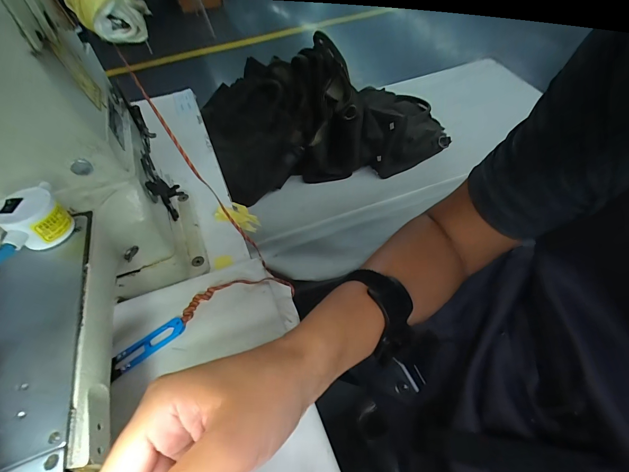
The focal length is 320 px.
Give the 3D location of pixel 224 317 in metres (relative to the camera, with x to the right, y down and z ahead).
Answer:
(-0.097, 0.087, 0.342)

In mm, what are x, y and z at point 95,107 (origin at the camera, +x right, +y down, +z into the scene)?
(-187, -110, 272)

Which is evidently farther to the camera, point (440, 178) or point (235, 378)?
point (440, 178)

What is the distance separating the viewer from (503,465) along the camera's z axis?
32.7 centimetres

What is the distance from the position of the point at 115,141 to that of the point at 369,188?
584 mm

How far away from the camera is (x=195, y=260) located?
16.01 inches

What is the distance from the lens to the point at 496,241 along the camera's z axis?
0.317 m

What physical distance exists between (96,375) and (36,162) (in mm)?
173

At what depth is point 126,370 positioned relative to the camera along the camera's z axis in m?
0.312

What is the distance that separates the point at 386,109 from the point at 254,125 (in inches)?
13.54

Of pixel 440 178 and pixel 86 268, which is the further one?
pixel 440 178

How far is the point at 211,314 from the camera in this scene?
1.124ft

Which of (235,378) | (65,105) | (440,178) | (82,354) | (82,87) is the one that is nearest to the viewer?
(235,378)

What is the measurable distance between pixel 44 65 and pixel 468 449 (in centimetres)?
50.9

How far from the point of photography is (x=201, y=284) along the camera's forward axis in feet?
1.202

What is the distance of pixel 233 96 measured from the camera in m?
0.750

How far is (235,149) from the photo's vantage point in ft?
2.069

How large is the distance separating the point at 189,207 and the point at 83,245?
9.04 inches

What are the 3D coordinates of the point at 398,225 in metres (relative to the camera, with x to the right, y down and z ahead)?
(0.219, -0.027, 0.827)

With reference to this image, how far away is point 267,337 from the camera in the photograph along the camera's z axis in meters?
0.340

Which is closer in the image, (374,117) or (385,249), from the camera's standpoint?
(385,249)

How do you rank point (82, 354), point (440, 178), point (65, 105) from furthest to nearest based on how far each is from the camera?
1. point (440, 178)
2. point (65, 105)
3. point (82, 354)

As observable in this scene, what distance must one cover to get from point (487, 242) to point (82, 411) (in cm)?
34.6
